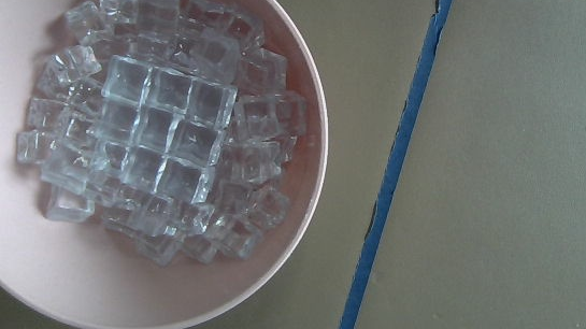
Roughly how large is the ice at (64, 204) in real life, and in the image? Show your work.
Physical size: about 2.7 cm
Edge pixels: (48, 201), (94, 211)
Apparent size = sqrt((94 - 48)^2 + (211 - 201)^2) = 47 px
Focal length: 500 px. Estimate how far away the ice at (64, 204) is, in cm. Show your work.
Depth = focal length * physical size / apparent size = 500 * 2.7 / 47 = 28.7 cm
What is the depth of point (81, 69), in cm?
29.5
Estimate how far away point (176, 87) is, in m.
0.286
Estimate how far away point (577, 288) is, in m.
0.339
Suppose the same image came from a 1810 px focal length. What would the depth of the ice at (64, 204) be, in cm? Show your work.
Depth = focal length * physical size / apparent size = 1810 * 2.7 / 47 = 104.0 cm
